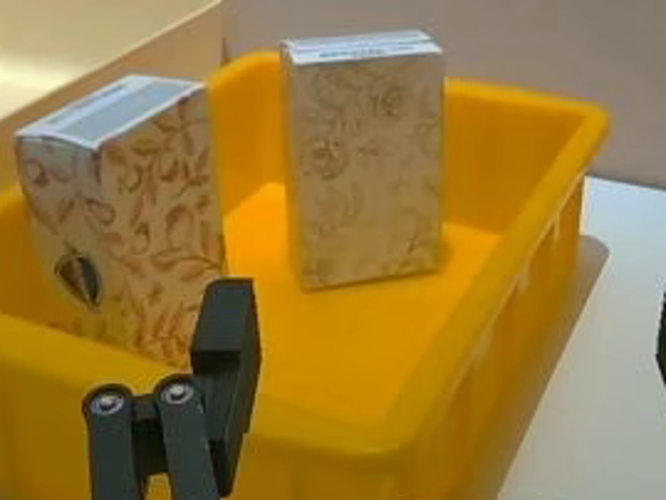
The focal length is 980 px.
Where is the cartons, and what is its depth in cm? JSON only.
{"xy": [122, 214], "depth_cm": 31.1}
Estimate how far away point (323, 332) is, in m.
0.382
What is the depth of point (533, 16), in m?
0.512
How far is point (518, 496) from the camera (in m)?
0.315
